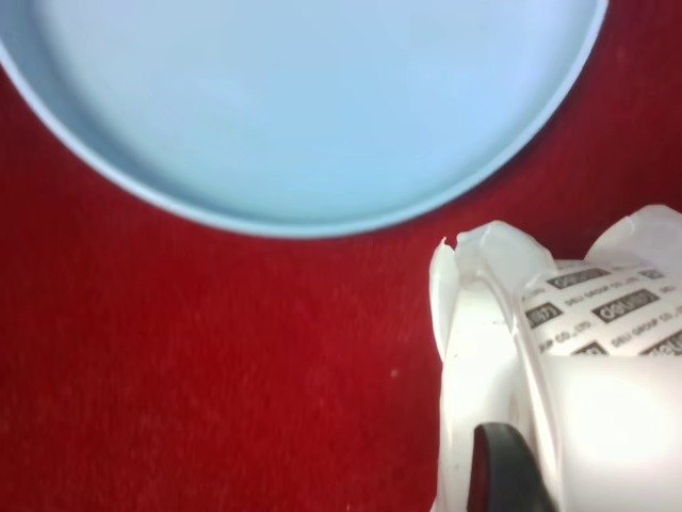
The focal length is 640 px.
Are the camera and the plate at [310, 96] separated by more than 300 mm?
No.
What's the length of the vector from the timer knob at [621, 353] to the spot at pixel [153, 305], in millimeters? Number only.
Not in this picture.
